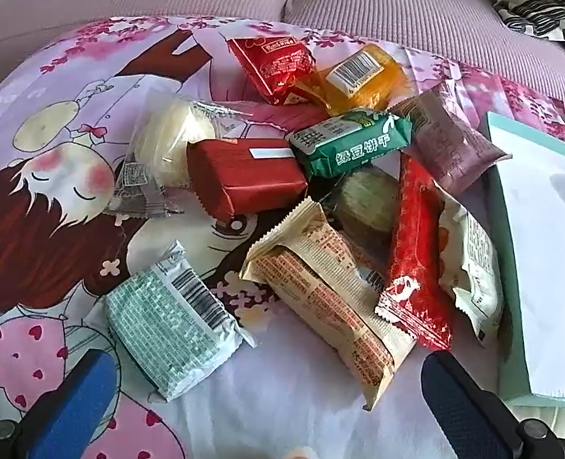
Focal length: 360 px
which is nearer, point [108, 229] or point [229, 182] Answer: Point [229, 182]
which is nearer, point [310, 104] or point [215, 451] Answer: Point [215, 451]
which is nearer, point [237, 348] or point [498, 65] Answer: Point [237, 348]
